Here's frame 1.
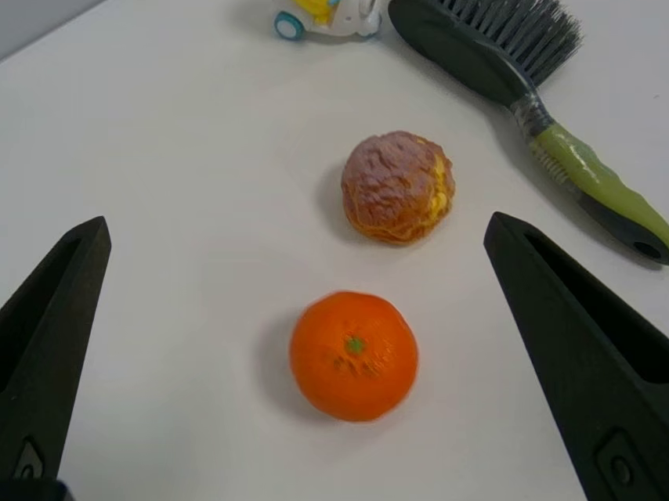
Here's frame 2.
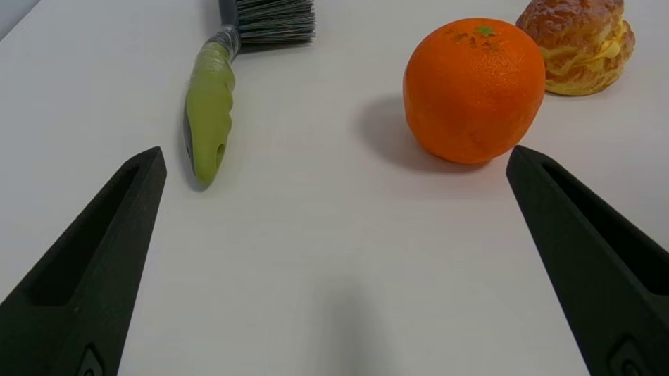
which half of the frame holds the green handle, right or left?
Left
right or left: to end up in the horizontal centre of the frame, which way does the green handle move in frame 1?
Left
